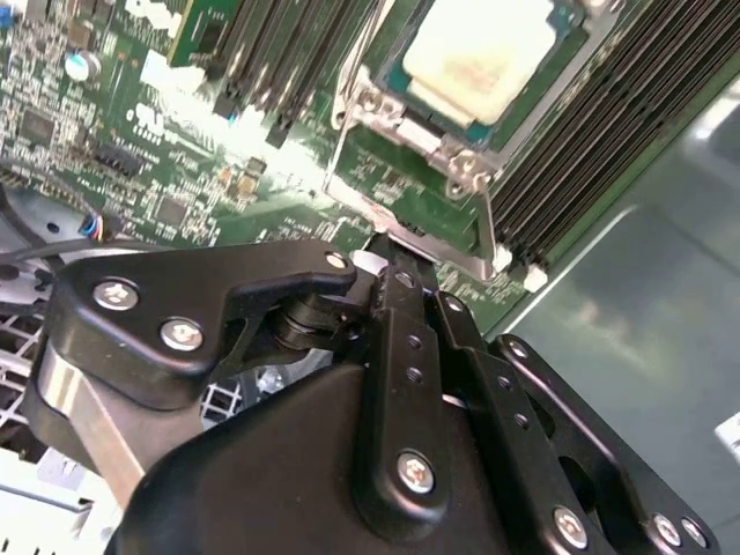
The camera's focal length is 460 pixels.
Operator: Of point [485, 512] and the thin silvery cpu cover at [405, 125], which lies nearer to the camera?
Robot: Point [485, 512].
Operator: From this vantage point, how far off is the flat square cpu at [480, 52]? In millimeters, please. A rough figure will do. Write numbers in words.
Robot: One hundred sixty millimetres.
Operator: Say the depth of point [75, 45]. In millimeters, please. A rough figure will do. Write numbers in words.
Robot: One hundred sixty-five millimetres.
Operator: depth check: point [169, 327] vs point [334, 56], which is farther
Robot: Point [334, 56].
